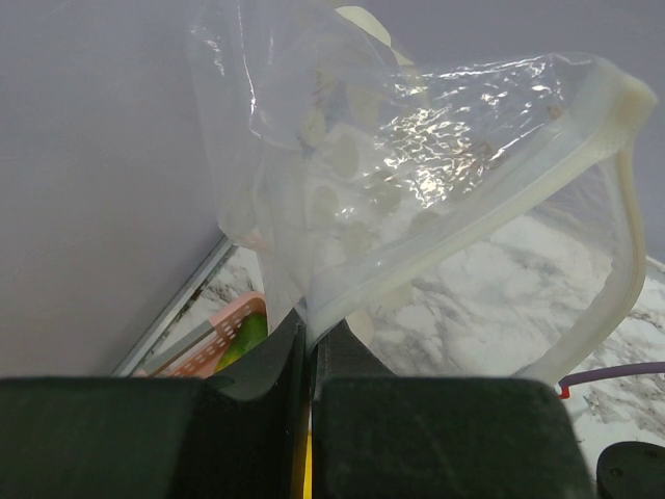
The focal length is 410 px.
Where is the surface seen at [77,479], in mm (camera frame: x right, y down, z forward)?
(-18, 16, 29)

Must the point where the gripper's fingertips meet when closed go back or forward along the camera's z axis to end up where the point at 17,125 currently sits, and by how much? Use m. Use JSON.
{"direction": "forward", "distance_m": 0.110}

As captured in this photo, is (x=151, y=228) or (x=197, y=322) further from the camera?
(x=197, y=322)

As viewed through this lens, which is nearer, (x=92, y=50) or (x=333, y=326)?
(x=333, y=326)

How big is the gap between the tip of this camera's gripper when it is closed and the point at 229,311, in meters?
0.325

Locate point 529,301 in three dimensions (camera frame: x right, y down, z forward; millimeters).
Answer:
(276, 67, 579)

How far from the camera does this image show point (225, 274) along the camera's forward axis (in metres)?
0.557

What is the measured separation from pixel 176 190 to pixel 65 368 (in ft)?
0.729

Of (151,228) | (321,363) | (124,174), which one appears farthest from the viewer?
(151,228)

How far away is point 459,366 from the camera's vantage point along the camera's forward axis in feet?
1.738

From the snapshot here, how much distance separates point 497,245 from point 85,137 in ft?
1.764

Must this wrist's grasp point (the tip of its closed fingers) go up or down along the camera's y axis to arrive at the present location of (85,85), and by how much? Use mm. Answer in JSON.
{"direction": "up", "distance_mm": 139}

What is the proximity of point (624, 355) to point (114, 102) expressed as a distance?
0.671m

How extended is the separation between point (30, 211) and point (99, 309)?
15.8 centimetres

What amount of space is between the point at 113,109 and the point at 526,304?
0.547 m

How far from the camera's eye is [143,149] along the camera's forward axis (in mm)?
368

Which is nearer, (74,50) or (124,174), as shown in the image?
(74,50)

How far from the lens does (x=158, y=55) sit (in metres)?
0.328

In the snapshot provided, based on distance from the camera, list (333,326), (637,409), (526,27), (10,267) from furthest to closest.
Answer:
1. (637,409)
2. (526,27)
3. (10,267)
4. (333,326)

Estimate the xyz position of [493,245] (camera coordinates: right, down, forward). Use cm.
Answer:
(23.7, -1.4, 61.4)

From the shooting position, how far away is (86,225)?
0.354 metres

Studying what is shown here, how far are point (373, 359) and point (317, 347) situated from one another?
0.015 metres

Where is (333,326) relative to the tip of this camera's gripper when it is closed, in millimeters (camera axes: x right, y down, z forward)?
(6, 1, -39)

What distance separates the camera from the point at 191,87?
0.381 metres

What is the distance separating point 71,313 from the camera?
393mm

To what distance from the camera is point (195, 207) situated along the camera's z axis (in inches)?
19.45

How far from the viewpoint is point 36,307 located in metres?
0.351
